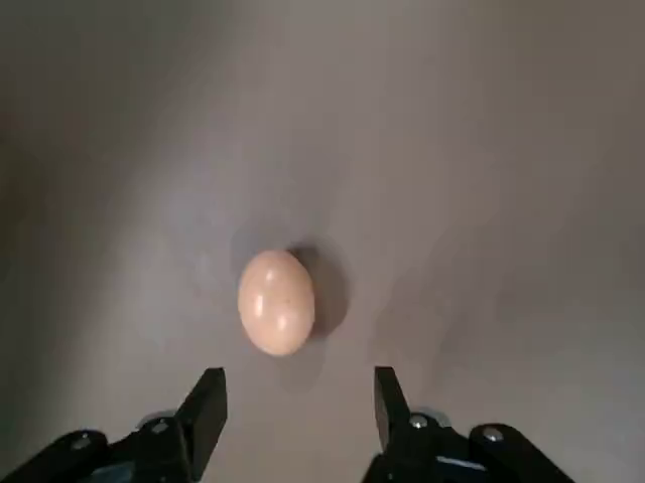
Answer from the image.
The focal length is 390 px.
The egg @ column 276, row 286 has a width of 4.2 centimetres.
